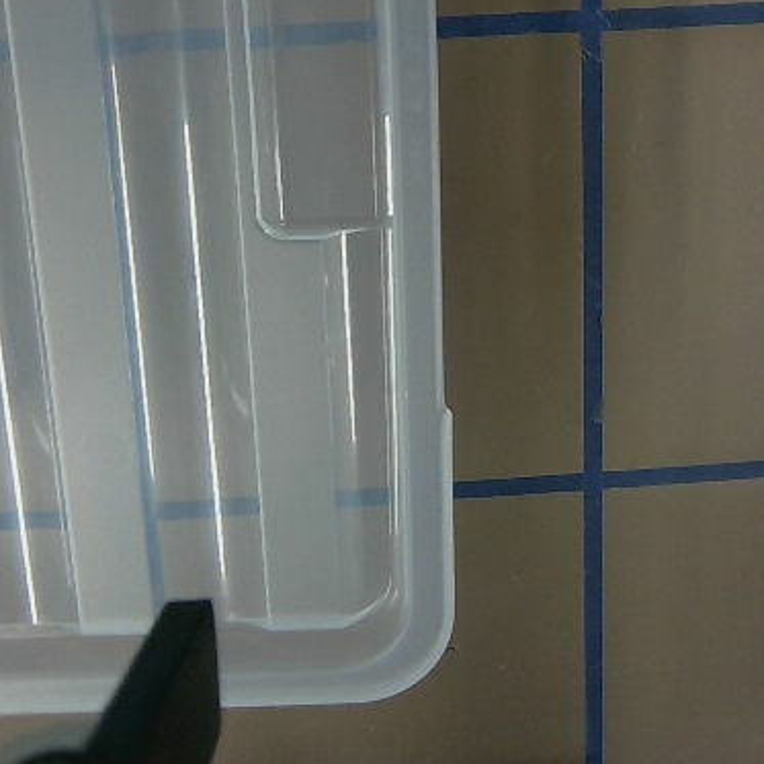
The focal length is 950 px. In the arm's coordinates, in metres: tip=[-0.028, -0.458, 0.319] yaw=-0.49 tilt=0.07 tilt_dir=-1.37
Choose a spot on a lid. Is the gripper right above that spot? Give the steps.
Lid: at (105, 209)
Where the gripper would land: (440, 350)
Offset right in the image ≈ -0.155 m
Offset up in the image ≈ 0.041 m
Image right, in the arm's axes = (cos(yaw), sin(yaw)) = (cos(-0.49), sin(-0.49)) = (0.882, -0.471)
Image up, in the arm's axes = (-sin(yaw), cos(yaw)) = (0.471, 0.882)
Move = offset right × image right + offset up × image up = -0.155 × (0.882, -0.471) + 0.041 × (0.471, 0.882) = (-0.117, 0.109) m
Goal = tip + move = (-0.028, -0.458) + (-0.117, 0.109) = (-0.145, -0.349) m
Length of the move = √((-0.117)² + 0.109²) = 0.160 m
Lined up (within 0.02 m)? 0.160 ≥ 0.02, so no
